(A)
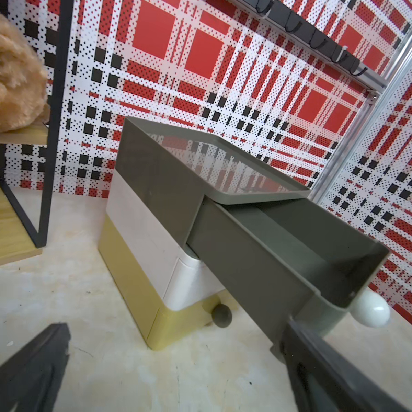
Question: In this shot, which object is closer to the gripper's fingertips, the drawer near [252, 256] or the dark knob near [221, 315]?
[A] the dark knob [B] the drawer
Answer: [B] the drawer

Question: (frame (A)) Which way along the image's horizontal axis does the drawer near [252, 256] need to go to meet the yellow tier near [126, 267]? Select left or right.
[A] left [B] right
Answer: [A] left

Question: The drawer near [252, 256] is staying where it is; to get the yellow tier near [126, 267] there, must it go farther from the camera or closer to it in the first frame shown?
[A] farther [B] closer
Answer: [B] closer

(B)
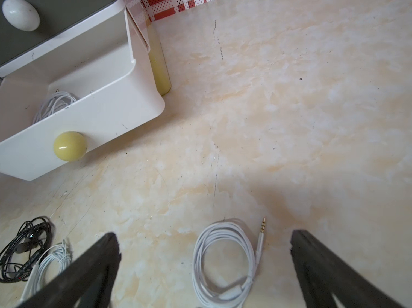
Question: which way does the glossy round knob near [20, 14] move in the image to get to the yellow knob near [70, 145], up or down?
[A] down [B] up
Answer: [A] down

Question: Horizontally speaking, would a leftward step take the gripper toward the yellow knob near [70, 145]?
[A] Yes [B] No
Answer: [A] Yes

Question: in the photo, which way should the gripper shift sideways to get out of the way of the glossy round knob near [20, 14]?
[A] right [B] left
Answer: [A] right

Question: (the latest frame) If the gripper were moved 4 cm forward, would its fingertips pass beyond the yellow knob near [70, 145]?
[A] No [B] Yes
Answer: [A] No

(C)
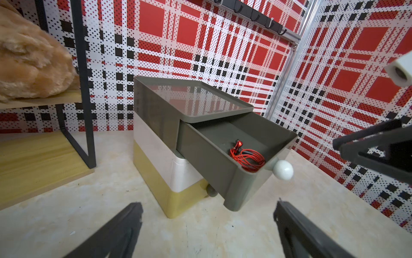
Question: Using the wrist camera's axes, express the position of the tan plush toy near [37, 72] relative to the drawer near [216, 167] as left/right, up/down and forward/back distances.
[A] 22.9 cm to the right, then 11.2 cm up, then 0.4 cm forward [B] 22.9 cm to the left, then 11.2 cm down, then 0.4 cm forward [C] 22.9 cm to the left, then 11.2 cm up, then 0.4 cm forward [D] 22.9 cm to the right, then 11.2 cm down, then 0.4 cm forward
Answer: [C] 22.9 cm to the left, then 11.2 cm up, then 0.4 cm forward

